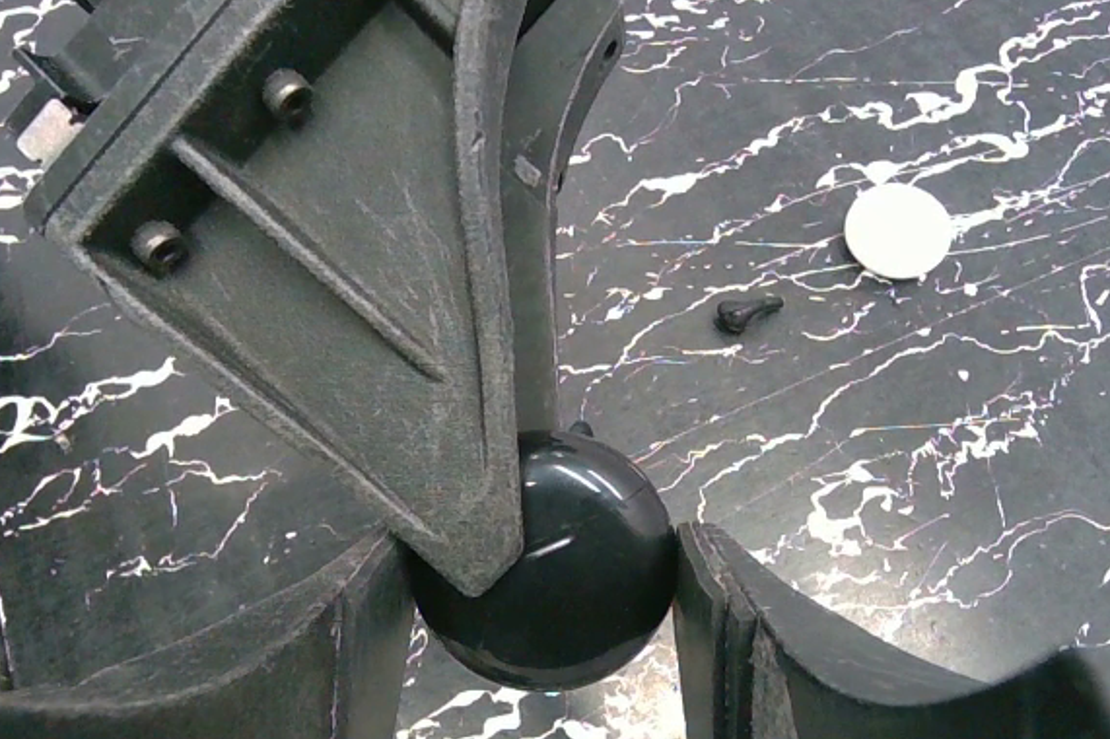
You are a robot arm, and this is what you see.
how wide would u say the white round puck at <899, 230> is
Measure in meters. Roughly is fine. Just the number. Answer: 0.05
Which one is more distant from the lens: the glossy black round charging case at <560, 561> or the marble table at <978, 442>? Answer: marble table
